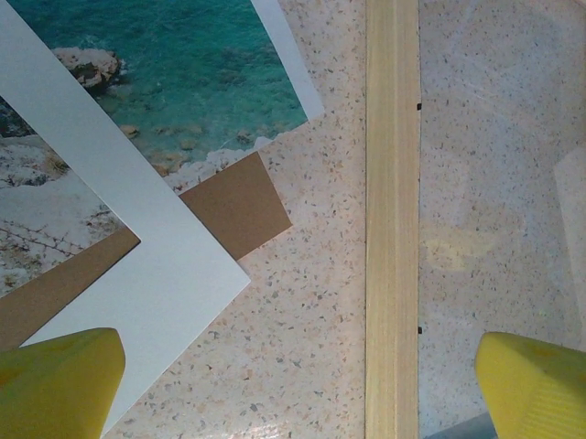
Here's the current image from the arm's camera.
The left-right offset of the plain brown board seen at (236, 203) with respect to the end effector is 0.031 m left.
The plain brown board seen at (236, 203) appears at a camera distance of 0.180 m.
